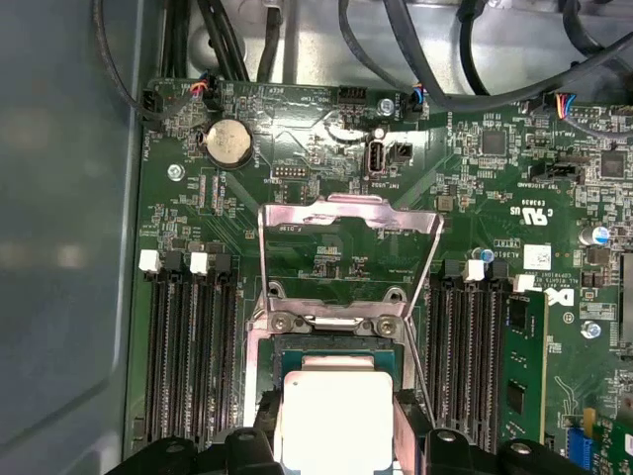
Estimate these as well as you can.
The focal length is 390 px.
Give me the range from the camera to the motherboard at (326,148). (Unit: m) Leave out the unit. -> 0.181
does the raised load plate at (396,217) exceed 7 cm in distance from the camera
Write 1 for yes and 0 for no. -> 1
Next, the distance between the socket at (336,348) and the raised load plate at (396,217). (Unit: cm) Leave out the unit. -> 6.1
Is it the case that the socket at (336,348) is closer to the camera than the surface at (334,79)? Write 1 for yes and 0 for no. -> 1
